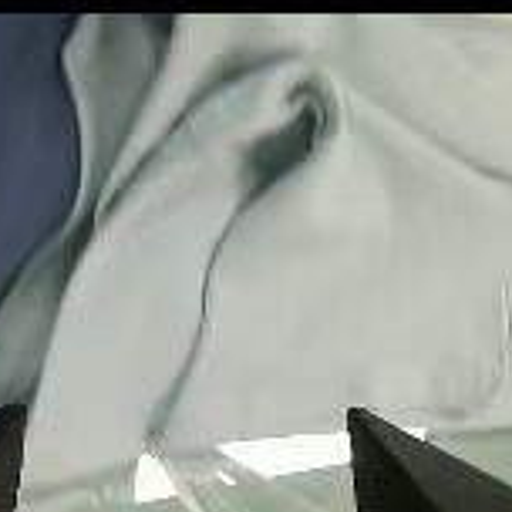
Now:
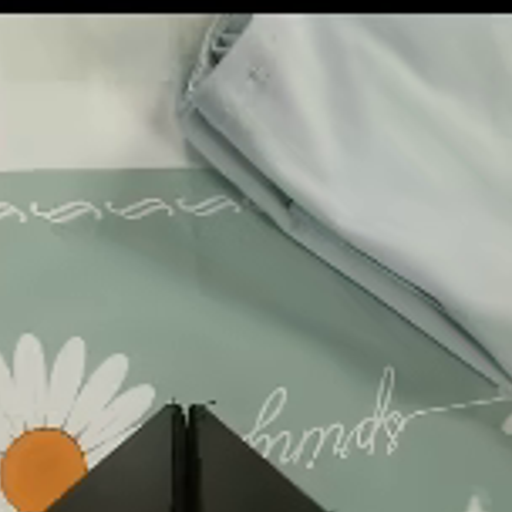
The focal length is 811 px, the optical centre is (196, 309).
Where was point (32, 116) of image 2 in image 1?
[199, 392]
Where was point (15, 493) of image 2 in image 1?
out of view
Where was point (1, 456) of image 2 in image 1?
out of view
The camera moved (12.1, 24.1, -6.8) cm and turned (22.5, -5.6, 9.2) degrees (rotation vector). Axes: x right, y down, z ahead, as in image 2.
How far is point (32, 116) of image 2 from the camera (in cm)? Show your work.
Match in image 1: (199, 392)
Lens distortion: small
Without the rotation = (199, 392) rotated by (-22.5, 5.6, -9.2) degrees = (328, 738)
Shift in y = 738 - 116 = 622 px
Pixels from centre = 738 - 309 = 429 px
Depth = (focal length * move down - pixels from centre * move ahead) / shift = (811 * 24.1 - 429 * (-6.8)) / 622 = (19545.1 - (-2917.2)) / 622 = 22462.3 / 622 = 36.1 cm
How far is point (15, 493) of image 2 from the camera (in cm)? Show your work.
Match in image 1: out of view, so can't triangulate
Depth ≈ 34.4 cm
